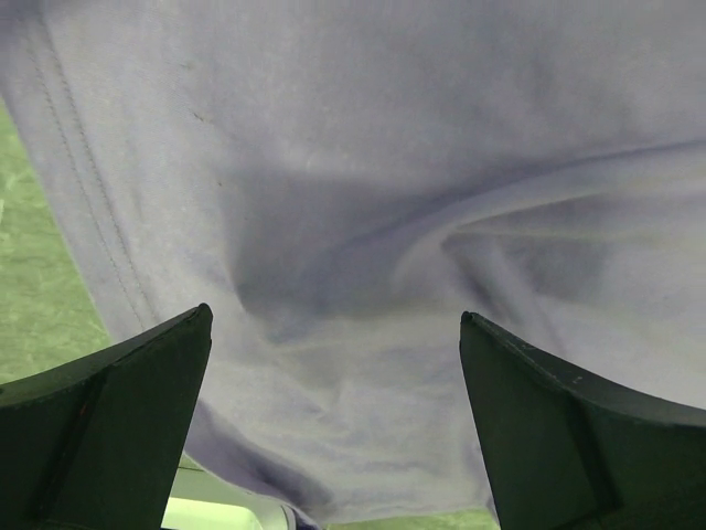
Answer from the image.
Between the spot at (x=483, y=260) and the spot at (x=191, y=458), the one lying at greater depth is the spot at (x=191, y=458).
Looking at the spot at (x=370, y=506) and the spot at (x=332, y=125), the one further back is the spot at (x=370, y=506).
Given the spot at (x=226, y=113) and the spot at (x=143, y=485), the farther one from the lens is the spot at (x=226, y=113).
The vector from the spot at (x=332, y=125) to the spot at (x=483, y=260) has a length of 7.7 cm.
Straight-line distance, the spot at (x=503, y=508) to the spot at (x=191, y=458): 18.0 cm.
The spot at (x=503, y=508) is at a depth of 10.6 cm.
